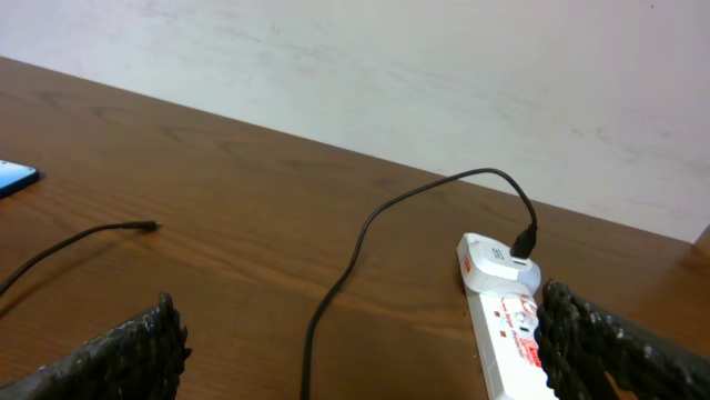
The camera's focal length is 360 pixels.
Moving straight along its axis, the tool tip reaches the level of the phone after 26.0 cm.
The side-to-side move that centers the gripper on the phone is 33.6 cm left.
